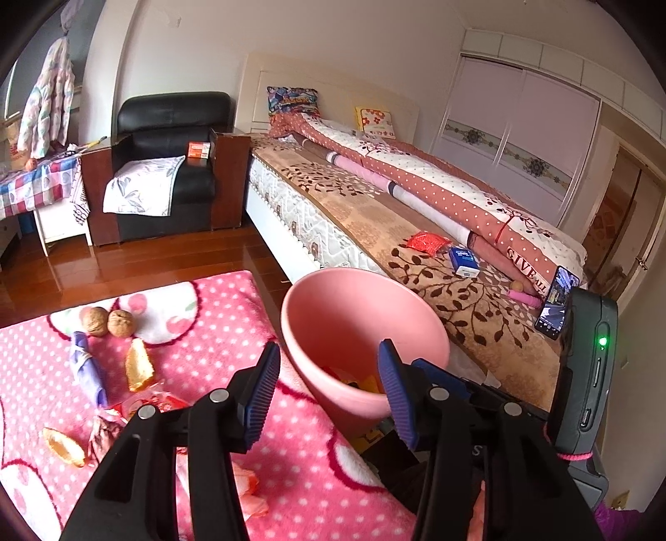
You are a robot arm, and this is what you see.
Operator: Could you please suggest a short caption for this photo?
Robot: Grippers tidying up a bedroom
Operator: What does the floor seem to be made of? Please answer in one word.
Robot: Wood
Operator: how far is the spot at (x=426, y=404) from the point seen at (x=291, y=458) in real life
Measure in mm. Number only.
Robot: 180
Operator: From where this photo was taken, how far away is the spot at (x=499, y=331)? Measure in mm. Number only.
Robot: 386
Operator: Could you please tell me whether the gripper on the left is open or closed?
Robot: It is open
